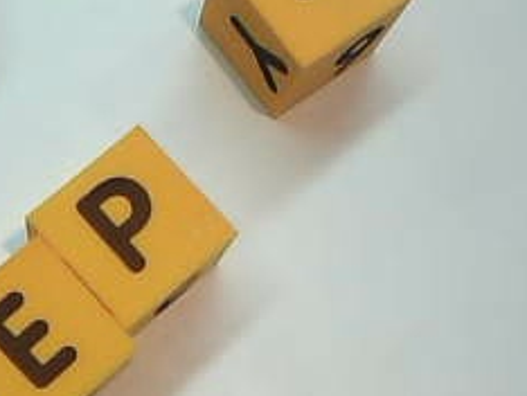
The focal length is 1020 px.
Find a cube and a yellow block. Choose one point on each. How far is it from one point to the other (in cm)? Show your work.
Cube: pixel (302, 1), depth: about 35.4 cm
Yellow block: pixel (131, 226), depth: about 33.4 cm
Gap across the image: about 9.9 cm
Depth gap = 35.4 - 33.4 = 2.0 cm
Straight-line distance = sqrt(gap across the image^2 + depth gap^2) = sqrt(9.9^2 + 2.0^2) = 10.1 cm
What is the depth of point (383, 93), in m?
0.403
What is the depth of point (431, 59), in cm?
40.8
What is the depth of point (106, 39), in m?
0.400
